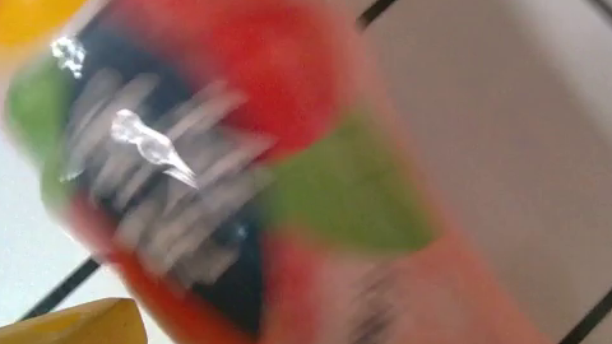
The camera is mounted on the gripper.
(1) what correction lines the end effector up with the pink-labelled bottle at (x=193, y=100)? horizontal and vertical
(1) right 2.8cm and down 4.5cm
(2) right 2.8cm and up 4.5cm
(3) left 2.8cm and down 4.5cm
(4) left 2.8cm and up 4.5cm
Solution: (4)
